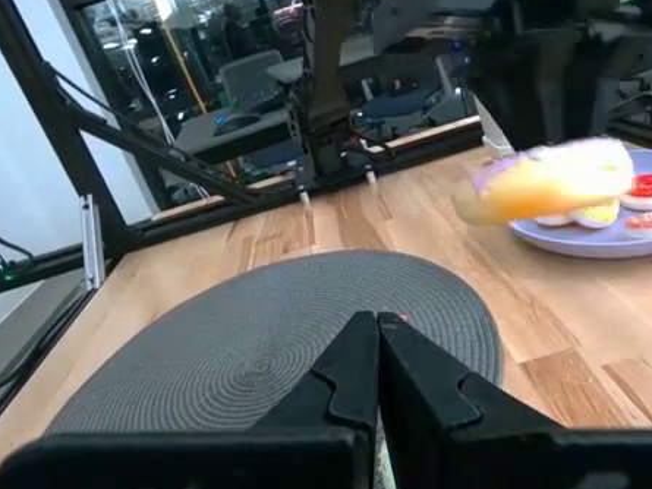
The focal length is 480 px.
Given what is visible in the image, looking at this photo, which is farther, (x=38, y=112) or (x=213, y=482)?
(x=38, y=112)

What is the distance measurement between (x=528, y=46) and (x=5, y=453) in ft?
1.56

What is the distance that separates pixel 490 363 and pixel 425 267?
148 mm

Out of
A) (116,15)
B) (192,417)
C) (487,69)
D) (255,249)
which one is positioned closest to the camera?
(487,69)

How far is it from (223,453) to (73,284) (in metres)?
0.79

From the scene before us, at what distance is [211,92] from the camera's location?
349.8 centimetres

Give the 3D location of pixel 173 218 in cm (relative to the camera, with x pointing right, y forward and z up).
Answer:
(-25.5, 80.6, 4.3)

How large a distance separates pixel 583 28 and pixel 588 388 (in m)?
0.20

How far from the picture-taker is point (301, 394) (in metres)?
0.07

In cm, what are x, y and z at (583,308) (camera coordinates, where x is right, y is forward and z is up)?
(18.6, 34.0, -4.6)

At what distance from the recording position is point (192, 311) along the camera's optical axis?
1.680 ft

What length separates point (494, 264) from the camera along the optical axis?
426 millimetres

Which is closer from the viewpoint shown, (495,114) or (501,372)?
(495,114)

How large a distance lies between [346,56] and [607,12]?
1.343 ft

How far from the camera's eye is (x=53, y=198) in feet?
9.89

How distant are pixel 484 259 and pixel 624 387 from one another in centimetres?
18.2

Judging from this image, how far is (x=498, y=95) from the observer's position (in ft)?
0.79

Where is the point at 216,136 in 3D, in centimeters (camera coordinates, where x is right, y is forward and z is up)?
(-26.5, 115.9, 25.9)

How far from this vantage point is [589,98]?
0.24 m

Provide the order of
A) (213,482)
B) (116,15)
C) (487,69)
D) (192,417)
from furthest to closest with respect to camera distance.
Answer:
1. (116,15)
2. (192,417)
3. (487,69)
4. (213,482)

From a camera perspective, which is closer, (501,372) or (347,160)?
(501,372)

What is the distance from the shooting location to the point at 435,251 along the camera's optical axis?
48.0cm

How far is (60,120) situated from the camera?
26.94 inches
